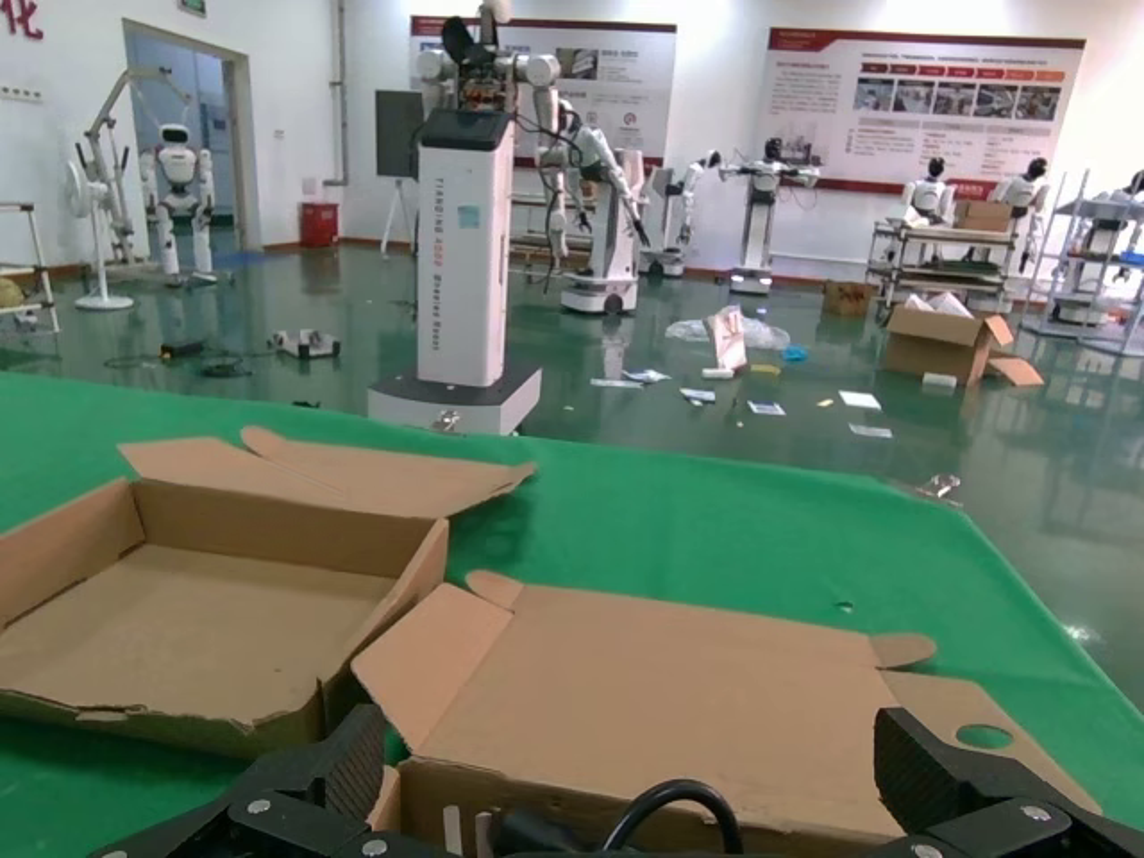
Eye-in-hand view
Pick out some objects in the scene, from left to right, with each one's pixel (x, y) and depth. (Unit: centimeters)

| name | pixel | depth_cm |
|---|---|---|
| white standing fan | [84, 199] | 489.9 |
| white humanoid robot | [188, 172] | 560.3 |
| open brown cardboard box | [220, 597] | 47.1 |
| red bin | [319, 222] | 697.4 |
| white humanoid robot | [462, 379] | 268.9 |
| open brown cardboard box | [567, 706] | 34.6 |
| white humanoid robot | [608, 285] | 567.1 |
| wall poster board | [619, 77] | 642.5 |
| white humanoid robot | [671, 202] | 655.5 |
| white humanoid robot | [753, 274] | 658.3 |
| clear plastic bag | [757, 335] | 497.1 |
| wall poster board | [873, 109] | 618.6 |
| open brown cardboard box | [919, 342] | 453.4 |
| white humanoid robot | [928, 199] | 563.4 |
| white humanoid robot | [1026, 193] | 528.9 |

